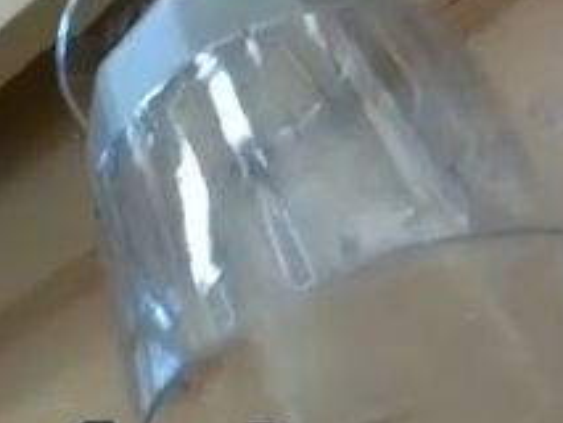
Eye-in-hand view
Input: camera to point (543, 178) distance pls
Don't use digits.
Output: Seventeen centimetres.
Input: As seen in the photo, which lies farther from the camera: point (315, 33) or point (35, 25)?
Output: Point (35, 25).
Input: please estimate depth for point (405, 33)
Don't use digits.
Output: Fourteen centimetres.
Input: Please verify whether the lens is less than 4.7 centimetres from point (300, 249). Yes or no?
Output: No.
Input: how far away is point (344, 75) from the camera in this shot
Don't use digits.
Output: Thirteen centimetres.
